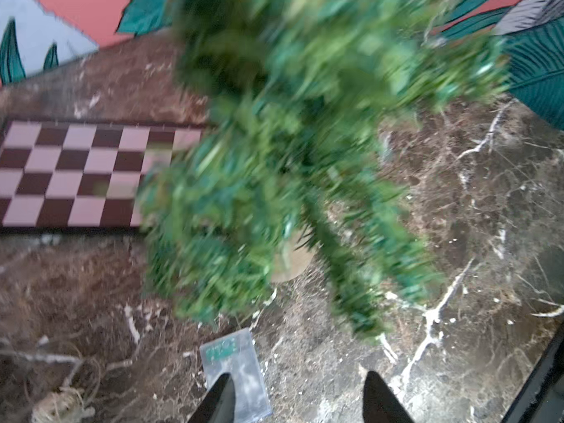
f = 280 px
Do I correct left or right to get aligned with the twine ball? left
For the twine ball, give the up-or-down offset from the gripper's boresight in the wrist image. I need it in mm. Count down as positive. 149
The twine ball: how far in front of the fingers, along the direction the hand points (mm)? 85
